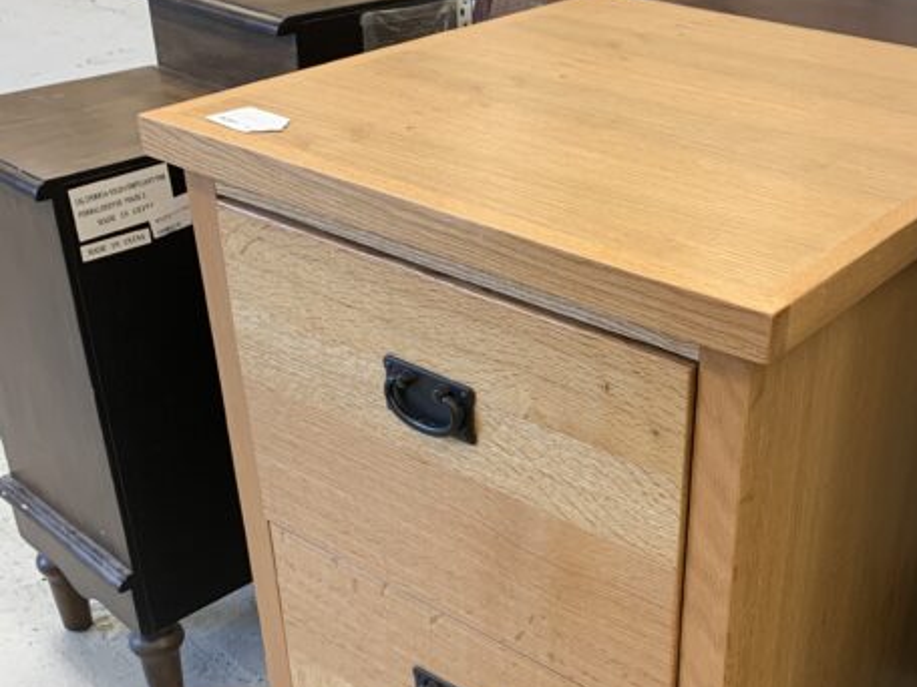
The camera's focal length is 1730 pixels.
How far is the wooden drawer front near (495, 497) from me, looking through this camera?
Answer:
1.44 m or so.
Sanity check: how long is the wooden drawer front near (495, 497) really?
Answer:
0.49 m.
